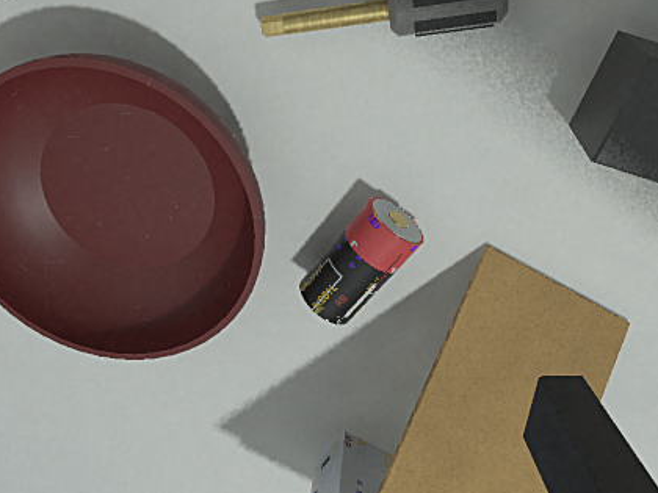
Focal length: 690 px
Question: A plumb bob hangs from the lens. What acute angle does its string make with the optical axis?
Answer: 30 degrees.

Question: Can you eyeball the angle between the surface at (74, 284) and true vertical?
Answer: 50 degrees.

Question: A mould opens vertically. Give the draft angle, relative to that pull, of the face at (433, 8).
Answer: 81 degrees.

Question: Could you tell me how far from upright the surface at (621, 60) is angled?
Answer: 0 degrees.

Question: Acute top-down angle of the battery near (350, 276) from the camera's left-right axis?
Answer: 54 degrees.

